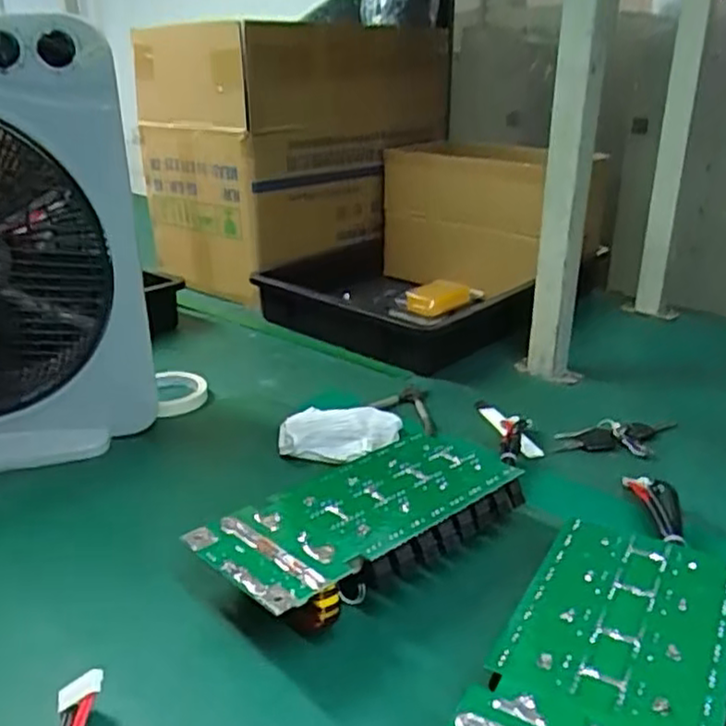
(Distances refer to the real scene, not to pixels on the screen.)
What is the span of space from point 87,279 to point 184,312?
0.411 m

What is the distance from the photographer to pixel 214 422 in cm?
81.0

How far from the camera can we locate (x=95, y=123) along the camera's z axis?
0.600m

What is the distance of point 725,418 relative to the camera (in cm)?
81.6

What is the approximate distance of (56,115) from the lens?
57.7cm

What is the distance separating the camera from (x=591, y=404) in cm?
90.8

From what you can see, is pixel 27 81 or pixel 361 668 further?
pixel 27 81

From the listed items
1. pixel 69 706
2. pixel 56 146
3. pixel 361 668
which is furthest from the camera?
pixel 56 146

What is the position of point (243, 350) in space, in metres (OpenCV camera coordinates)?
(-0.170, -0.018, 0.985)

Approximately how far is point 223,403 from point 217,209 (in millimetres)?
367

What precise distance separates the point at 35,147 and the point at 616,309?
3.044 ft

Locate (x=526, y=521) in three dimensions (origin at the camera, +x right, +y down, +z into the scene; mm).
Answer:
(150, 146, 638)

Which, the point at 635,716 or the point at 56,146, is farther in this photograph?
the point at 56,146

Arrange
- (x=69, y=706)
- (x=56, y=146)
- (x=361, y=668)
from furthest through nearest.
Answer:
(x=56, y=146), (x=361, y=668), (x=69, y=706)

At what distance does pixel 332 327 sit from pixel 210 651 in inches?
22.50

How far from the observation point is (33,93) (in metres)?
0.575

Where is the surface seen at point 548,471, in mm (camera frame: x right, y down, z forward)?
(196, 115, 733)

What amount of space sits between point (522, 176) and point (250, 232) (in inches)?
16.97

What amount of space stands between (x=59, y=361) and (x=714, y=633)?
0.658 metres

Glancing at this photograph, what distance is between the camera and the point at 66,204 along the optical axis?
2.118 ft

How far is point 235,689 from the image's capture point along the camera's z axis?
46.6cm

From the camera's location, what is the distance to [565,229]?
0.858 m

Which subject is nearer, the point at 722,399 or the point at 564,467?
the point at 564,467
